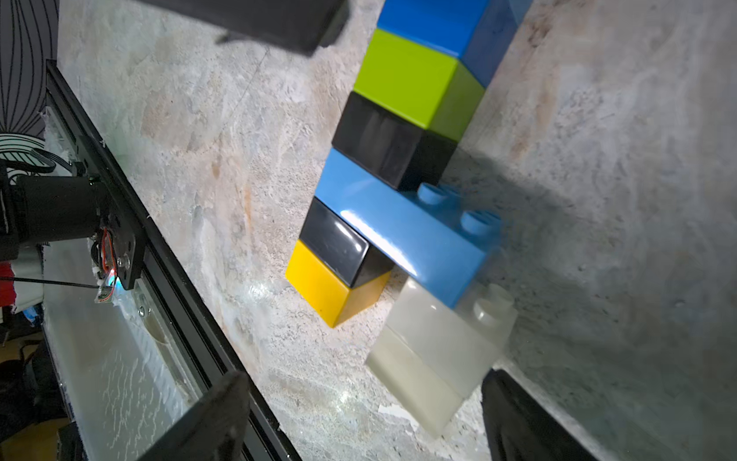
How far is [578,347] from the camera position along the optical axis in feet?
0.32

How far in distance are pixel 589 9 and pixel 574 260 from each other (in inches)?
2.67

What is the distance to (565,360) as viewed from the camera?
0.10 metres

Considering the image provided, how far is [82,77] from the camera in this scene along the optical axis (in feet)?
1.05

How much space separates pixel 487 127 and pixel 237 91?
144mm

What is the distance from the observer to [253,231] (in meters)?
0.18

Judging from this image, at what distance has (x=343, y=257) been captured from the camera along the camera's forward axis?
0.10 metres

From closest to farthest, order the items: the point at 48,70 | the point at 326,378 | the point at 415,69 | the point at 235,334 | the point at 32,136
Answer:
the point at 415,69 → the point at 326,378 → the point at 235,334 → the point at 48,70 → the point at 32,136

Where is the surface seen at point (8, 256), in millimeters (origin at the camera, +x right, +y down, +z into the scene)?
(-338, 22, 268)

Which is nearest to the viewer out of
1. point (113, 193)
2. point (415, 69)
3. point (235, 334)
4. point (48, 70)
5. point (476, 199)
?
point (415, 69)

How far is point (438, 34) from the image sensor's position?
7.9 cm

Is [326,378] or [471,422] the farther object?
[326,378]

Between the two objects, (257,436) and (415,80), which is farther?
(257,436)

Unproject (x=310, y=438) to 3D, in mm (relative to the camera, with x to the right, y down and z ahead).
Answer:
(-34, 113, 177)

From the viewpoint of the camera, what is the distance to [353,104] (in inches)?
3.75

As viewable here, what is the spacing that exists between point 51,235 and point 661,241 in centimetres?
45.0

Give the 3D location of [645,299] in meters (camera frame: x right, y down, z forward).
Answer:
(0.078, 0.018, 0.088)

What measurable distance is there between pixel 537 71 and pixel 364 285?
88 mm

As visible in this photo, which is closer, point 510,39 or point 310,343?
point 510,39

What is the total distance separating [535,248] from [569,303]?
0.061 ft

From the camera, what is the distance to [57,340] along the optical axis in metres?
0.53

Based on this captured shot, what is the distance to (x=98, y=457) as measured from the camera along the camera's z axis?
45.0cm

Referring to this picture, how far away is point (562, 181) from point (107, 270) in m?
0.40
